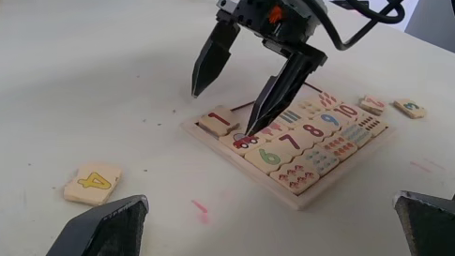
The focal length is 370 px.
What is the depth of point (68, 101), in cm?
31.3
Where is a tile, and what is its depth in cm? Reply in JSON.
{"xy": [94, 182], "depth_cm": 23.9}
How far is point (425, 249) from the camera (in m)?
0.084
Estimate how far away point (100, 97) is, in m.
0.329
